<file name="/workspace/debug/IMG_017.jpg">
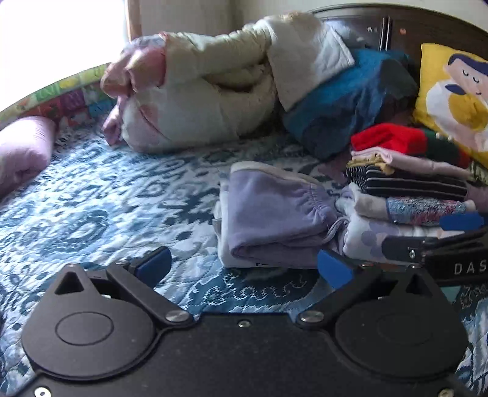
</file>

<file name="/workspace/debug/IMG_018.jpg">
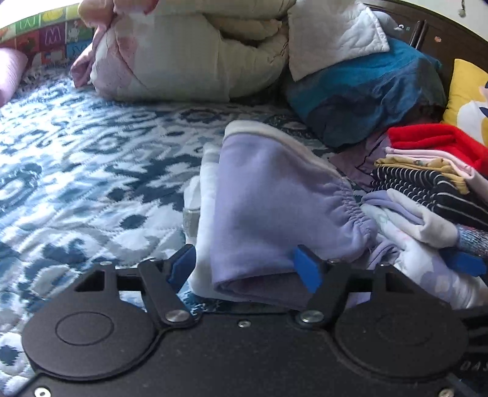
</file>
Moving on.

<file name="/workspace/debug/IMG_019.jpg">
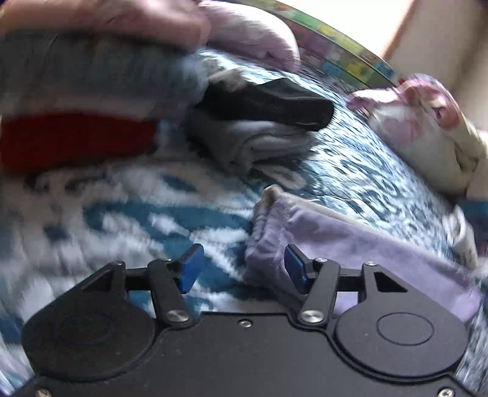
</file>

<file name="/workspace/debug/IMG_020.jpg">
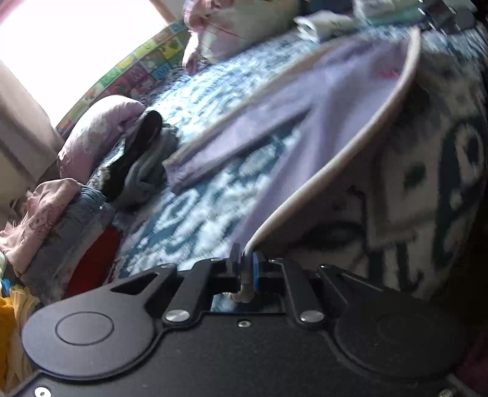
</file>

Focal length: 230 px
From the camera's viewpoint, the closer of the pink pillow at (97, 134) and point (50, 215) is point (50, 215).
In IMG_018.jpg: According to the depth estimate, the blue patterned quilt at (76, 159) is 30.1 cm from the camera.
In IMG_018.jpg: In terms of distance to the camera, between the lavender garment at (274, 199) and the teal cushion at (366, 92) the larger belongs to the teal cushion.
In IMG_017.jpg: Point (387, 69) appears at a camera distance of 48.0 cm.
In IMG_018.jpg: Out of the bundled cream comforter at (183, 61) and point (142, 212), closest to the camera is point (142, 212).
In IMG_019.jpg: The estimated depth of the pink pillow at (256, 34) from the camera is 85.4 cm.
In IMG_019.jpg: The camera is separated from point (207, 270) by 17.5 cm.
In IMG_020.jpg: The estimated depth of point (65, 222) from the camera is 29.8 cm.
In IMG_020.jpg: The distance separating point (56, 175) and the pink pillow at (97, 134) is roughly 78.6 cm.
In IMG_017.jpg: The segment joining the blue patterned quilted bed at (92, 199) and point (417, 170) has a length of 72.5 cm.
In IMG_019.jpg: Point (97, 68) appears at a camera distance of 13.5 cm.
